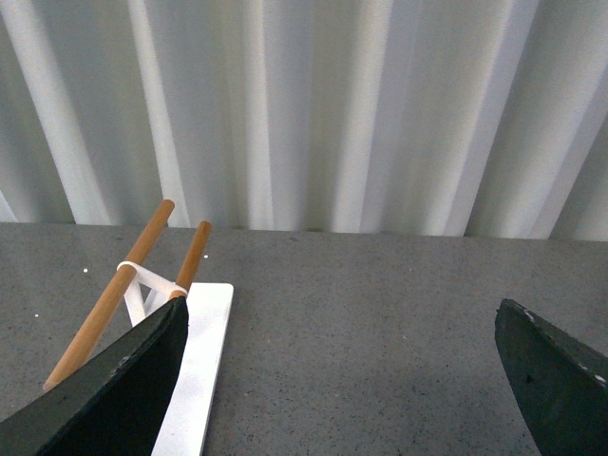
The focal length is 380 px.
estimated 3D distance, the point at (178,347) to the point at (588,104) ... 648 mm
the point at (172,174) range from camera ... 595 mm
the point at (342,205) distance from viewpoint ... 640 mm
